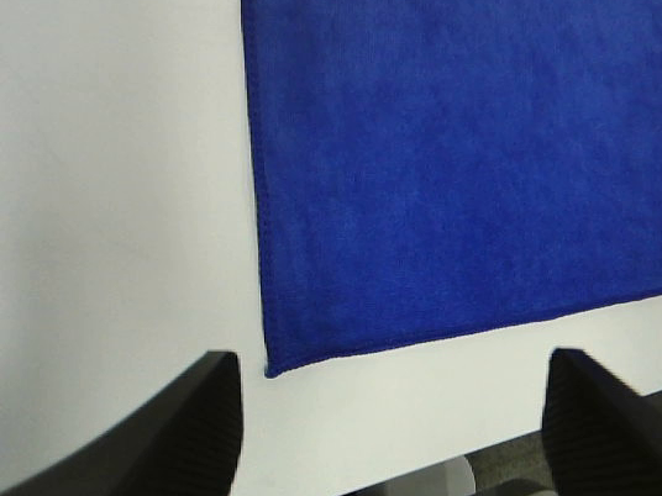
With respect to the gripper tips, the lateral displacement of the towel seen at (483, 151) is 2 inches to the right.
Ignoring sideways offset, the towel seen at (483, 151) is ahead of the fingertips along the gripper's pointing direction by 8 inches.
